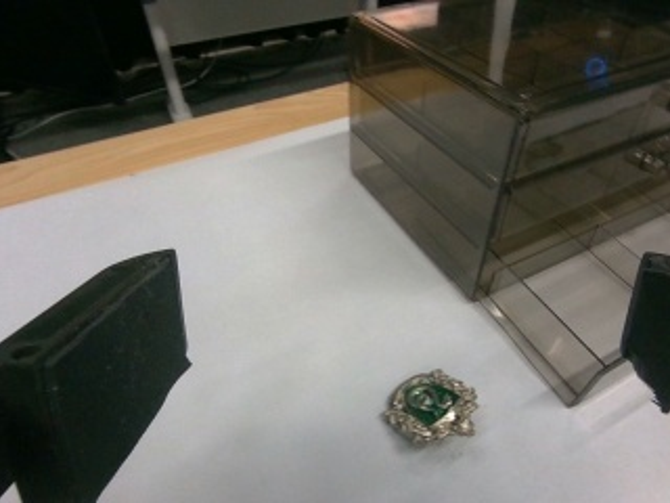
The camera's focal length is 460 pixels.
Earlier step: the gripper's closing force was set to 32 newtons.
Operator: If you measured straight from the small green-and-silver brooch at pixel (430, 407) to point (158, 340) with a ruler, what would you get in meters? A rough figure will do. Tell me briefly.
Robot: Just about 0.13 m.
Operator: Give me the range from the camera to point (95, 405). (in meters) A rough figure will do. Tell me briefly.
Robot: Close to 0.07 m.
Operator: Point (526, 206) is how far from the camera in meters? A rough figure will do. Tell me briefly.
Robot: Maybe 0.20 m.
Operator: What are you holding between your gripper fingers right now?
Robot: Nothing
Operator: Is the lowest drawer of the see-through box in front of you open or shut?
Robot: Open
Operator: Report the depth value at point (158, 340). (in meters) A rough figure will do. Tell me briefly.
Robot: Roughly 0.08 m.
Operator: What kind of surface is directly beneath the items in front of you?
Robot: A white tabletop covering
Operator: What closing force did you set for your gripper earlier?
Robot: 32 newtons
